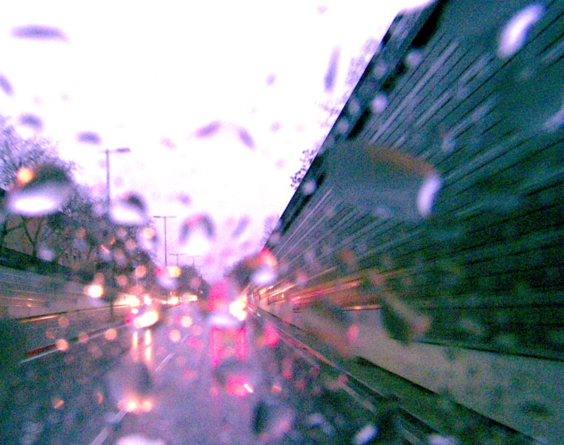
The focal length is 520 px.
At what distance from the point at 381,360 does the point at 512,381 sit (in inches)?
168

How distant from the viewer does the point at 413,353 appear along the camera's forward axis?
7753 mm

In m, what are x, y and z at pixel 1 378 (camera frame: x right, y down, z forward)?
(-5.61, 3.03, 9.34)

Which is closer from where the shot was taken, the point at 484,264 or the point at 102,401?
the point at 484,264

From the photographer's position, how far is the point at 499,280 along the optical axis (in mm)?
5556

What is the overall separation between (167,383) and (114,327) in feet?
45.8

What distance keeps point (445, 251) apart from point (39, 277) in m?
36.6

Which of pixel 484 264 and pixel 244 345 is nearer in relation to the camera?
pixel 484 264

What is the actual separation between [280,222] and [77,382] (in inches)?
754

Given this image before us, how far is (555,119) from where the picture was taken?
15.8 feet

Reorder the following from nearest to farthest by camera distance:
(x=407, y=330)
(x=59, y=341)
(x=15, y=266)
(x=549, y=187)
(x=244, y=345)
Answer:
(x=549, y=187)
(x=407, y=330)
(x=59, y=341)
(x=244, y=345)
(x=15, y=266)

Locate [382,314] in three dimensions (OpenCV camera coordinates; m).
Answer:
(1.71, 1.64, 9.28)

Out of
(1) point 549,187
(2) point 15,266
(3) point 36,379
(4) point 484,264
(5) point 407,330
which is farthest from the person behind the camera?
(2) point 15,266

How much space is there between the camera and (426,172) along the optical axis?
297 inches

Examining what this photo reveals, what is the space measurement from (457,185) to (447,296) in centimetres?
136

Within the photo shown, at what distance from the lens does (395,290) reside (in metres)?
8.74

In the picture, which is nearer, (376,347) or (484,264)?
(484,264)

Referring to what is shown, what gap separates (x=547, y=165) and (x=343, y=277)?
304 inches

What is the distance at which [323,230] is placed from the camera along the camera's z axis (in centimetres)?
1455

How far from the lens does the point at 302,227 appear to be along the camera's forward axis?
18.5m

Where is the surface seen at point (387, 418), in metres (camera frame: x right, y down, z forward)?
(1.26, 2.37, 6.28)

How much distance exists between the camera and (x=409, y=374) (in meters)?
7.95

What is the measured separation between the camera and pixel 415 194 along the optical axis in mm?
7831
